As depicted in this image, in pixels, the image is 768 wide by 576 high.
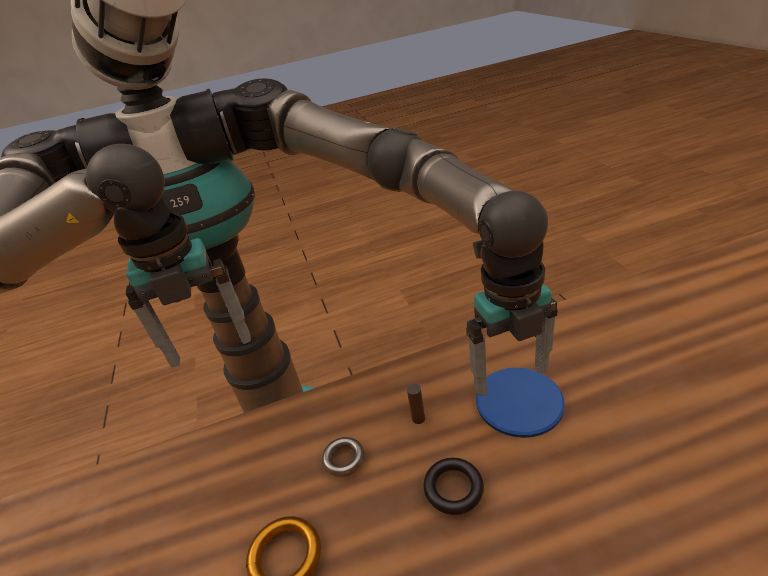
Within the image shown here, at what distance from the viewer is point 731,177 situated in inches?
109.61

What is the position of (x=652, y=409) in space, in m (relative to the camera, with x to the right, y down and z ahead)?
(0.368, 0.167, 0.670)

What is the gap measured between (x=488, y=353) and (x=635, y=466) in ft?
0.865

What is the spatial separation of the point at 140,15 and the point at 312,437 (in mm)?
607

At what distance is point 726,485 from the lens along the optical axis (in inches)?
22.59

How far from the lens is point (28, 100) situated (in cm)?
645.1

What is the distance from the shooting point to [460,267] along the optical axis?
2.475 meters

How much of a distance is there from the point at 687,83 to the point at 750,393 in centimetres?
440.0

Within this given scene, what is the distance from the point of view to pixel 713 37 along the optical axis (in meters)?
4.904

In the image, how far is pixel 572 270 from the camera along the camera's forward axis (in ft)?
7.618

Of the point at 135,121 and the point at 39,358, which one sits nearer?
the point at 135,121

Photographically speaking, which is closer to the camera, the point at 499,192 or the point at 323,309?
the point at 499,192

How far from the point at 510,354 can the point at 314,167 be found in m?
3.300

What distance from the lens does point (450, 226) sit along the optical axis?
2810 mm

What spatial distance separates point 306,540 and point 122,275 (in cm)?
278.5

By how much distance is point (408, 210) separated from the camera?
119.59 inches

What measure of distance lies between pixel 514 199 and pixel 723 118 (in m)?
3.875

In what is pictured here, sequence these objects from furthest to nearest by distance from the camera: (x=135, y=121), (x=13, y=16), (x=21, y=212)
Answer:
(x=13, y=16) > (x=135, y=121) > (x=21, y=212)

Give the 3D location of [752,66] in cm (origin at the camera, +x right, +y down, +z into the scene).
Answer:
(316.2, -190.1, 418.8)

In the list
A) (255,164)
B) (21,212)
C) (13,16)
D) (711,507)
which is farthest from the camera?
(13,16)

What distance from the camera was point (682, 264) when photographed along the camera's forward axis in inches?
35.61

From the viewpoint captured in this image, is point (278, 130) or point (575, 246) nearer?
point (278, 130)

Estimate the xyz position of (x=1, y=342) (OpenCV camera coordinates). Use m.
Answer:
(-1.994, 0.284, 2.544)
